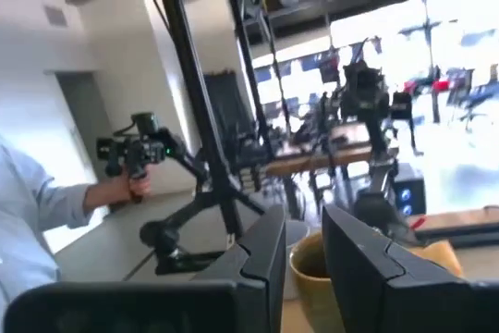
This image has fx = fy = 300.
1. How far past the fingertips, in the pointing direction, is the brown mug near 307,257?
20.4 cm
2. in gripper frame, up/down to the brown mug near 307,257?
17.4 cm down
